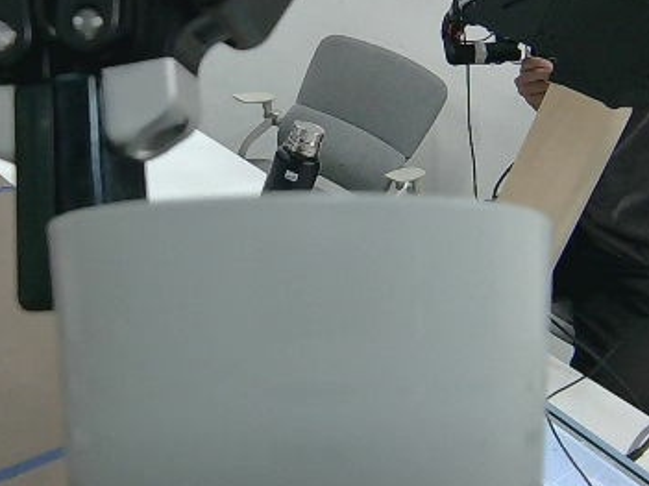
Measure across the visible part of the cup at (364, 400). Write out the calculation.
Real size ≈ 6.3 cm
Endpoints: (63, 400), (544, 400)
Apparent size = 544 - 63 = 481 px
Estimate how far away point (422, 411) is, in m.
0.097
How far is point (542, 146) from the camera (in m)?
1.243
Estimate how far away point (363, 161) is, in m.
2.573
